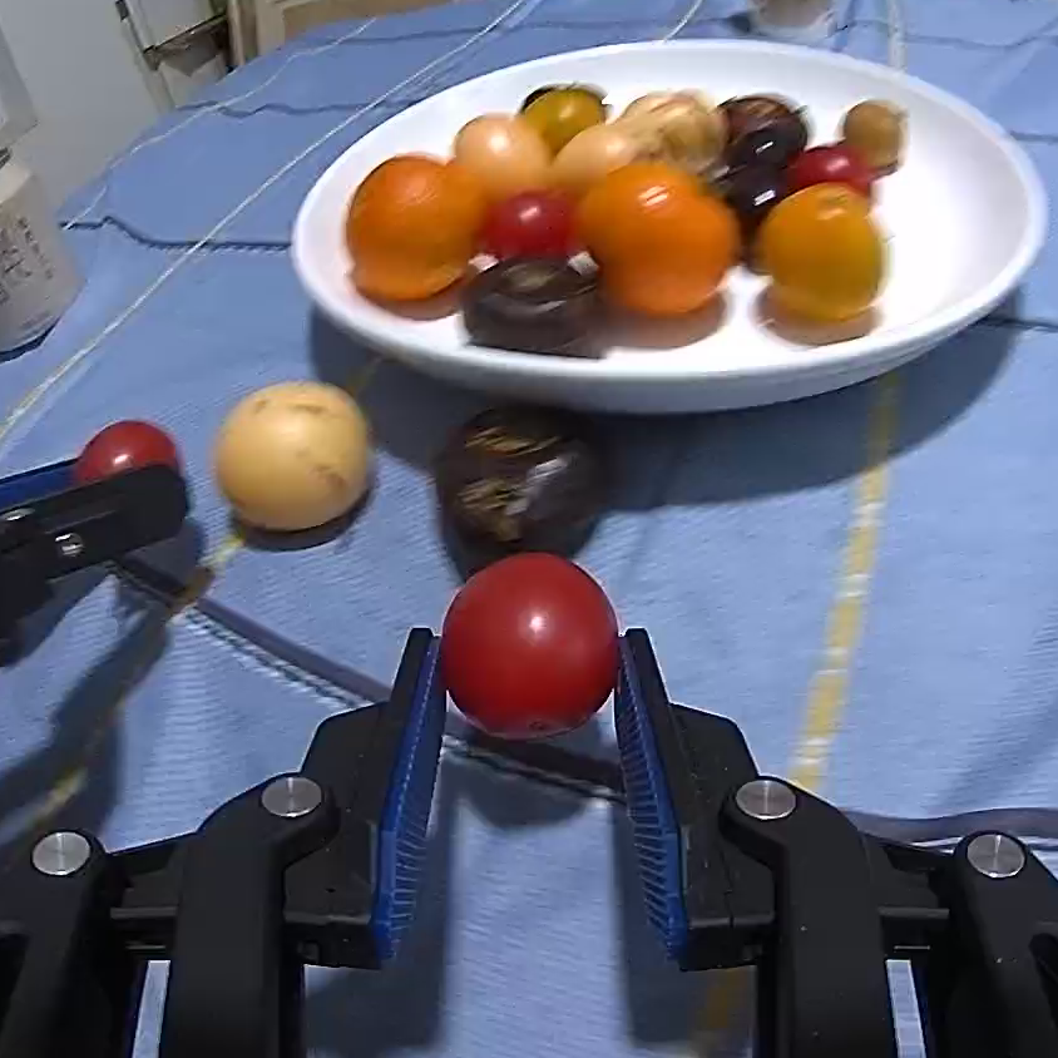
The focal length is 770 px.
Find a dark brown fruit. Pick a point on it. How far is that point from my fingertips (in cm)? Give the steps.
Where the fingertips would meet: pixel (538, 672), depth ≈ 12.9 cm
Dark brown fruit: pixel (523, 478), depth ≈ 17.1 cm
Ahead = object depth - fingertip depth = 17.1 - 12.9 = 4.2 cm
Right of the fingertips ≈ -0.3 cm
Down from the fingertips ≈ -3.2 cm
Total distance = √(ahead² + right² + down²) = √(4.2² + (-0.3)² + (-3.2)²) = 5.3 cm
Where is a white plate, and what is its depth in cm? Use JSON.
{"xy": [962, 212], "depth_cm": 22.7}
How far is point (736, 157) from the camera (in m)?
0.251
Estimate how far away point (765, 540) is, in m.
0.173
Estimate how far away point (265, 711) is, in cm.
16.4
